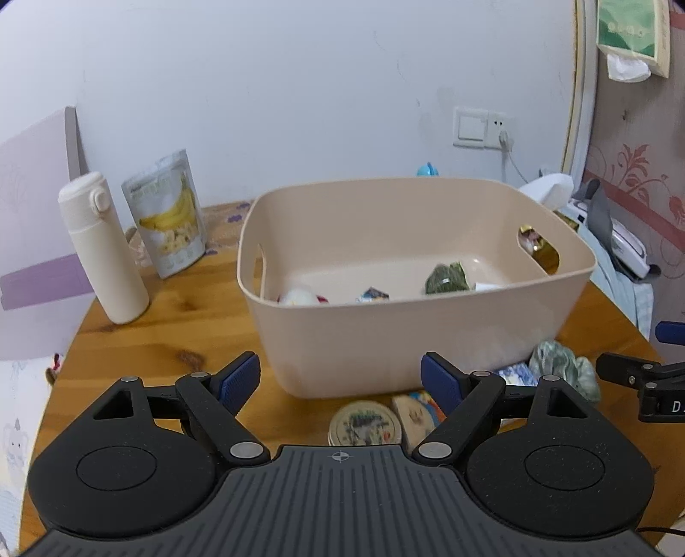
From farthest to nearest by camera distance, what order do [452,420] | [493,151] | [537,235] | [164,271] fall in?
1. [493,151]
2. [164,271]
3. [537,235]
4. [452,420]

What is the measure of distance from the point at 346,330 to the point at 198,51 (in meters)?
0.56

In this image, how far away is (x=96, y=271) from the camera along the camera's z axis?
282mm

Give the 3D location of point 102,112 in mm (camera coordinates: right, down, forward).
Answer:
(-465, -329, 426)

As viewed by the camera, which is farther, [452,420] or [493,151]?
[493,151]

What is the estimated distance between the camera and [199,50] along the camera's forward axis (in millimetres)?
421

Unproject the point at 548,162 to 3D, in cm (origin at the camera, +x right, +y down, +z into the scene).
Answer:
(57.5, -32.6, 70.3)

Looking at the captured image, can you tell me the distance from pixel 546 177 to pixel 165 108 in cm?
65.6

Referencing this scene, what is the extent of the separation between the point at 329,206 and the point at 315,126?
30.0 centimetres

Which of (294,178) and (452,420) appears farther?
(294,178)

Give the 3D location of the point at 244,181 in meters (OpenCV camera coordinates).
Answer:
(-0.191, -0.197, 0.595)

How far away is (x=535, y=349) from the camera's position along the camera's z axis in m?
0.24

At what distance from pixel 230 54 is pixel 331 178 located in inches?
12.82

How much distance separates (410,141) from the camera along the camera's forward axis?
615 millimetres

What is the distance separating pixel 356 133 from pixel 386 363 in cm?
50.6

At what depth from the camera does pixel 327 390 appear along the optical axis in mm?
240

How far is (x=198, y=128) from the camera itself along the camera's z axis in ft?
1.67

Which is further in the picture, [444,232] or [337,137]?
[337,137]

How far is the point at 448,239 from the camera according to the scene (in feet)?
1.29

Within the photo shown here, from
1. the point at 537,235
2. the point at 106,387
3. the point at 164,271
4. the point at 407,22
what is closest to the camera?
the point at 106,387

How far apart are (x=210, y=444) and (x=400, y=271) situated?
34.6 centimetres

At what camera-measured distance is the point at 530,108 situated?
1.981ft

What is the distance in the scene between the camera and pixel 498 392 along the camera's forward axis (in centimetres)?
8.5
